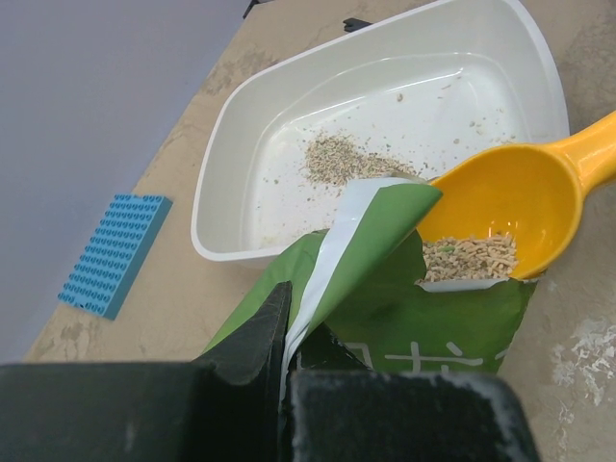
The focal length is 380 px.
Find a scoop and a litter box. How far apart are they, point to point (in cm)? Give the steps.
Scoop: pixel (525, 192), depth ≈ 17.4 cm
Litter box: pixel (448, 81), depth ≈ 44.1 cm
Gap in the image plane ≈ 17.2 cm
Depth gap = 44.1 - 17.4 = 26.7 cm
Total distance = √(gap in the image plane² + depth gap²) = √(17.2² + 26.7²) = 31.8 cm
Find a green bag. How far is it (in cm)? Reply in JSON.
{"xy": [353, 271], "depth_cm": 10.1}
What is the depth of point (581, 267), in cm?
29.3
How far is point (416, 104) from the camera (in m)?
0.446
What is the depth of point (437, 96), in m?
0.437
